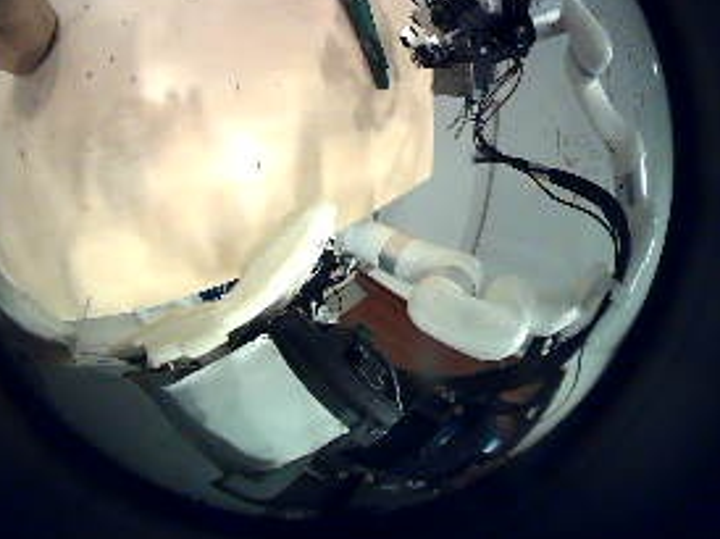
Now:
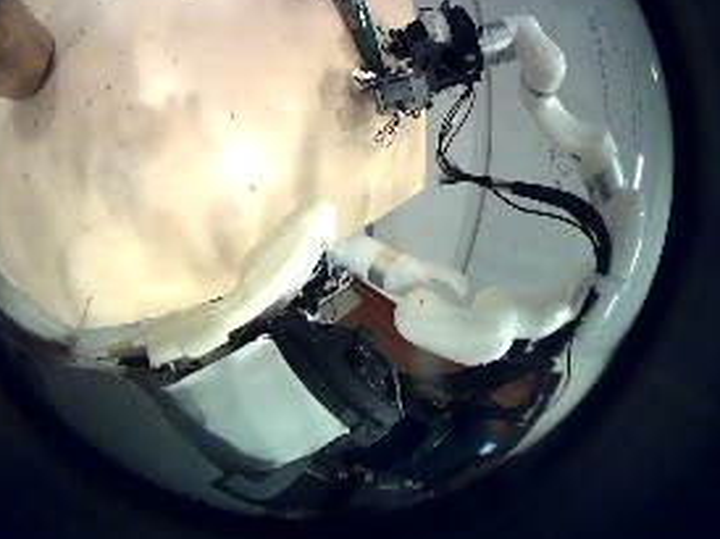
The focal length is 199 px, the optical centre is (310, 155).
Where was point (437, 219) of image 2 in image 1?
[441, 210]
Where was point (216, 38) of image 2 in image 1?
[217, 18]
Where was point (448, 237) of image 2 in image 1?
[452, 228]
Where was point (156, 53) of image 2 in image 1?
[155, 34]
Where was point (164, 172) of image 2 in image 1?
[162, 155]
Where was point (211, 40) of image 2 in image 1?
[211, 20]
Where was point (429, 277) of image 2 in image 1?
[443, 263]
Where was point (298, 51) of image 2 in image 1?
[300, 32]
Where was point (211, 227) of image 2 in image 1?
[212, 214]
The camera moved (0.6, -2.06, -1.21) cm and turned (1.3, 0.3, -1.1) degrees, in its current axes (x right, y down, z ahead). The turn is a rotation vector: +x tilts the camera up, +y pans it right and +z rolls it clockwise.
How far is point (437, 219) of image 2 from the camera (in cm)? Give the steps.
Same point in image 1: (441, 210)
Lens distortion: too large to triangulate
Estimated depth: about 104.2 cm
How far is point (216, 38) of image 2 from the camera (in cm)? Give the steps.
Same point in image 1: (217, 18)
Lens distortion: too large to triangulate
Estimated depth: about 24.0 cm
